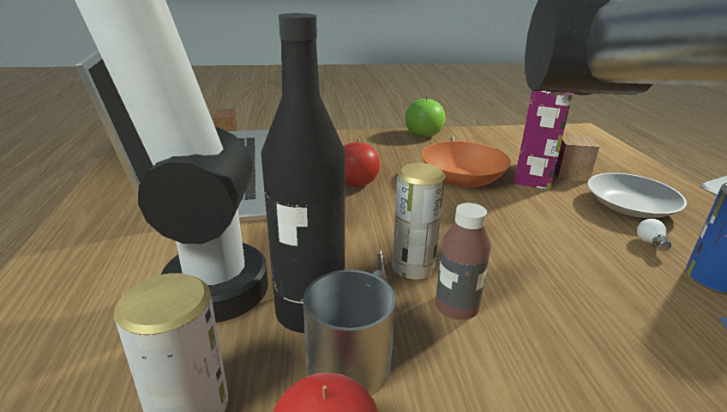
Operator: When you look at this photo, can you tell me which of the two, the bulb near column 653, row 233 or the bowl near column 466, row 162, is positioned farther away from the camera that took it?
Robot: the bowl
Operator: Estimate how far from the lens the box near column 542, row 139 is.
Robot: 75.1cm
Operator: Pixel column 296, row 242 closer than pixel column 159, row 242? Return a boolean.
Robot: true
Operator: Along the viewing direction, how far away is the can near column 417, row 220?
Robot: 51.8cm
